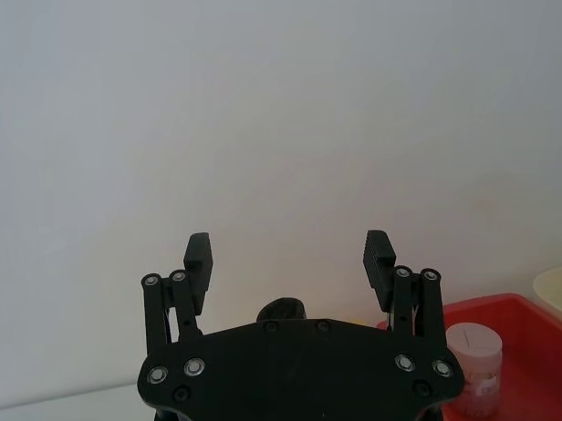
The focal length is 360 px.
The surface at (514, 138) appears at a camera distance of 45 centimeters.
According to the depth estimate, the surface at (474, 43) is 41 centimeters from the camera.
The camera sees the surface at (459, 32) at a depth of 40 centimeters.
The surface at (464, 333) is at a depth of 36 centimeters.
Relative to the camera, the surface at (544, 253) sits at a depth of 50 centimeters.
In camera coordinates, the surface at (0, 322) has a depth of 45 centimeters.
